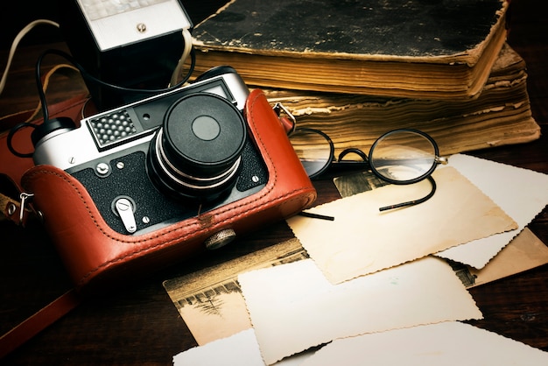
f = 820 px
1. I'm curious how long the brown leather camera case is. (Unit: cm)
roughly 14.1cm
2. width of the camera lens seen at column 198, row 147, in cm?
roughly 5.7cm
3. open gripper how much for the eyeglass lens seen at column 403, row 156, in cm?
roughly 4.4cm
4. What is the real-world size of the vintage film camera seen at column 164, row 177 at its longest, in cm?
roughly 14.1cm
